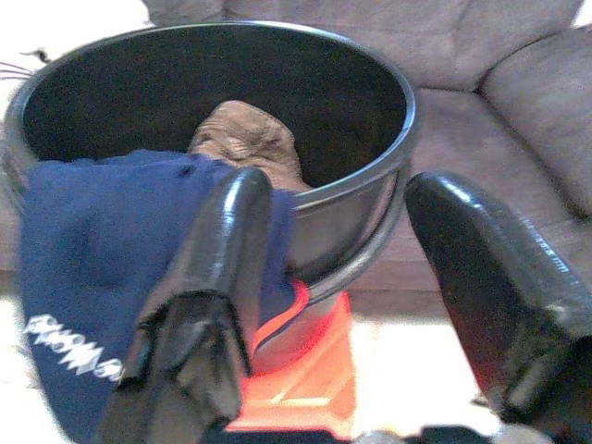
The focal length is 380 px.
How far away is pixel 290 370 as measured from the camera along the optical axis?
1.292 ft

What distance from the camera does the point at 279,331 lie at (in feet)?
0.674

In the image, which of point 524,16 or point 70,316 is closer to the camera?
point 70,316

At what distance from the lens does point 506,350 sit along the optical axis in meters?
0.063

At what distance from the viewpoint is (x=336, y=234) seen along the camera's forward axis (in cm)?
21.3

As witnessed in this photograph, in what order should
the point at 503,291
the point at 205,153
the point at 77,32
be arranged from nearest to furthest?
1. the point at 503,291
2. the point at 205,153
3. the point at 77,32

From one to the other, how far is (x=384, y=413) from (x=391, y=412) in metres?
0.016

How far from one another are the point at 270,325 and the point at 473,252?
0.139 m

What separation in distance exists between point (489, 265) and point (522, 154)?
2.990 feet

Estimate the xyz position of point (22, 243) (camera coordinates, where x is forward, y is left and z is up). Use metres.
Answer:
(0.173, 0.126, -0.011)

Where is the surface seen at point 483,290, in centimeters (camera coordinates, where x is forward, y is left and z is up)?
(6.8, -3.4, -1.3)

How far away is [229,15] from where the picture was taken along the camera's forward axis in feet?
3.006

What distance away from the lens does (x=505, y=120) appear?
0.936m

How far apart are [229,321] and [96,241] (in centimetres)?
12.6

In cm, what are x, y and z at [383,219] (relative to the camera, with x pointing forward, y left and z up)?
(24.5, -5.6, -0.1)

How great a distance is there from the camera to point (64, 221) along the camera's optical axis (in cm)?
16.6

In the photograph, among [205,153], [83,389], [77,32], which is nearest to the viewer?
[83,389]

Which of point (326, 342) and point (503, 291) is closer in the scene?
point (503, 291)

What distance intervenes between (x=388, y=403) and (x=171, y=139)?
1.869ft

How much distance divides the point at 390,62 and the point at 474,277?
31.8 cm

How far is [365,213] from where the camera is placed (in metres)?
0.219

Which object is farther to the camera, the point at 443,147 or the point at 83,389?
the point at 443,147

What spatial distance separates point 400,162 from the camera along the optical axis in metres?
0.213
